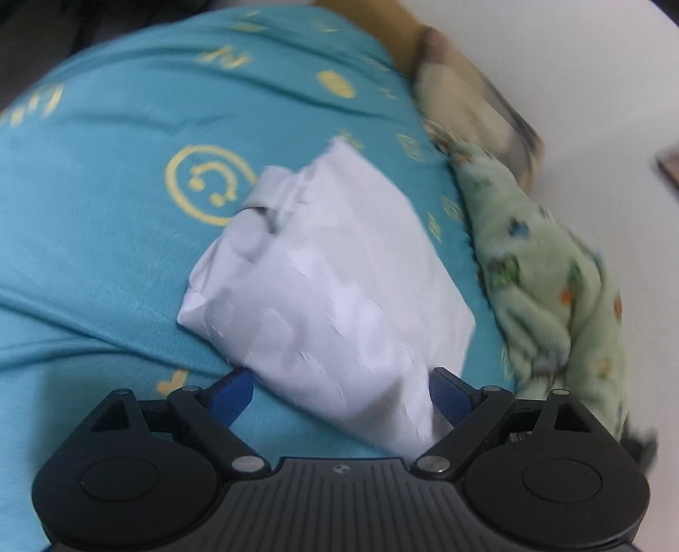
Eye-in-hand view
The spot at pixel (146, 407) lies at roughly 8.3 centimeters from the camera.
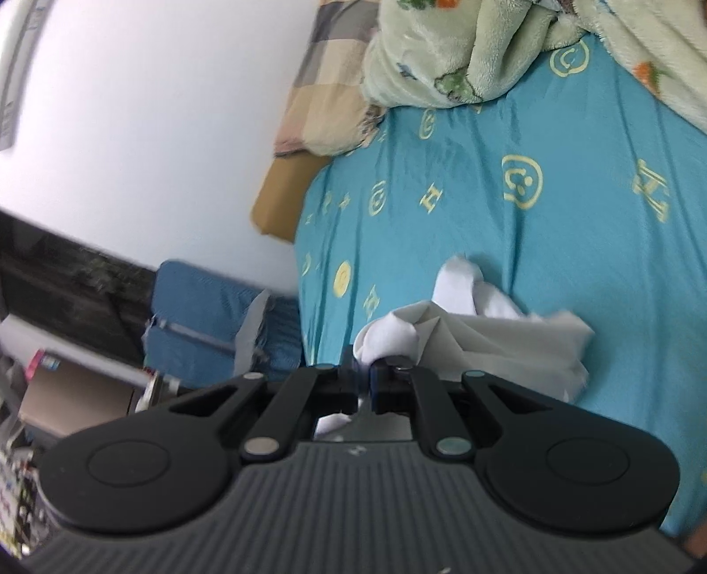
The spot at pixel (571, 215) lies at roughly 28.3 centimeters from the camera.
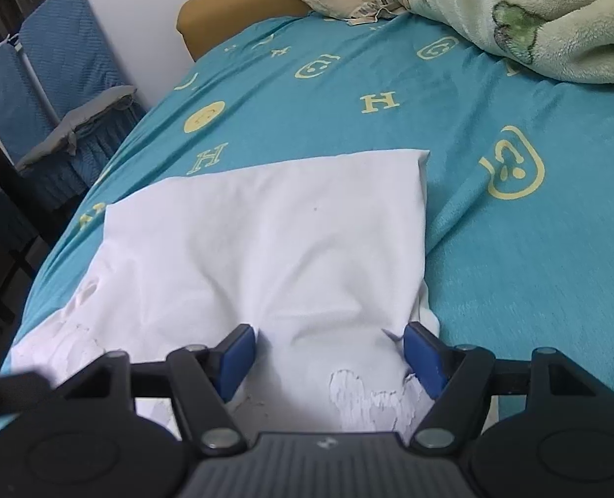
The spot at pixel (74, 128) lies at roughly 87.7 centimeters from the camera.
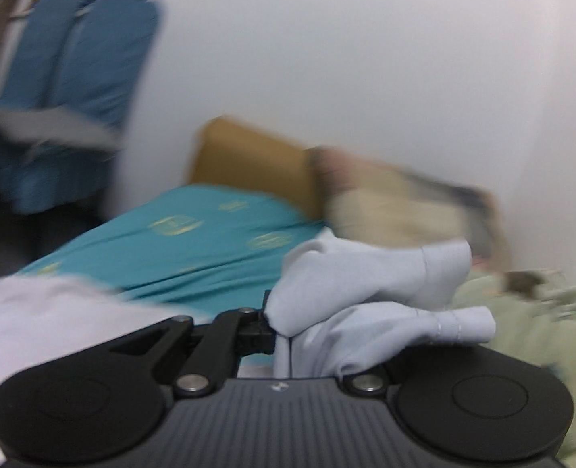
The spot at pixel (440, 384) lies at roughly 5.4 centimeters from the camera.
